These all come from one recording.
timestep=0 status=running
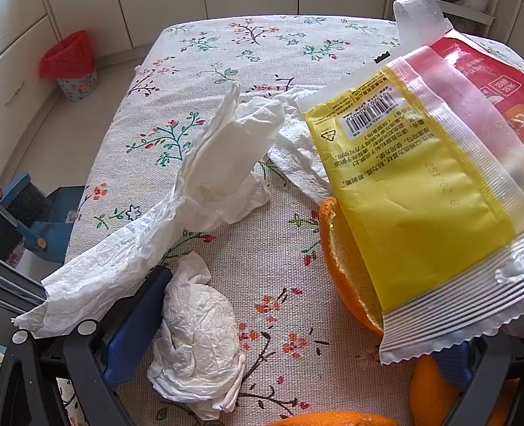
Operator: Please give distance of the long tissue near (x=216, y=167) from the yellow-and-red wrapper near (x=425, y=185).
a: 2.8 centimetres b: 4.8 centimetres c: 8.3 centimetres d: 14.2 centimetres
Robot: c: 8.3 centimetres
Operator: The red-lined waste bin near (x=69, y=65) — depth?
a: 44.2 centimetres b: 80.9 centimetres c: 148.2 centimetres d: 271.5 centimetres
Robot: b: 80.9 centimetres
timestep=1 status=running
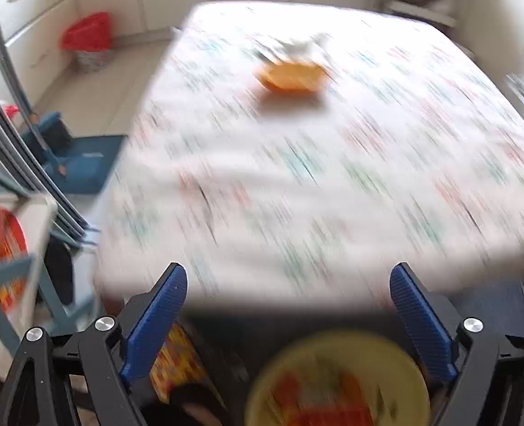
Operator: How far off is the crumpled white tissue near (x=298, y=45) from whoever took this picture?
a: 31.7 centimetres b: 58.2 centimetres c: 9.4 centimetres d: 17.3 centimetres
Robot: a: 31.7 centimetres
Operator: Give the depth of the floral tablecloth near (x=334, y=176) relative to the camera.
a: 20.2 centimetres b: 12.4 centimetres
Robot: a: 20.2 centimetres
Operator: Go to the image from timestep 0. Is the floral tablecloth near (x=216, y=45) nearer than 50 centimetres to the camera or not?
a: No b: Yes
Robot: b: Yes
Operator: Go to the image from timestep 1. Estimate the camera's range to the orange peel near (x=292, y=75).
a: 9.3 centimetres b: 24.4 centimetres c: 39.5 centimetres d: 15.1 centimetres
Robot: b: 24.4 centimetres
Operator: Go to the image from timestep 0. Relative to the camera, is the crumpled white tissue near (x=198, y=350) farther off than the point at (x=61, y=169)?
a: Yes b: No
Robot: b: No
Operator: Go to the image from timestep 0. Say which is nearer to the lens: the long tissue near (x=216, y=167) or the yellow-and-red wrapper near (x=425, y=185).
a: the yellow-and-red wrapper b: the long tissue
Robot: a: the yellow-and-red wrapper
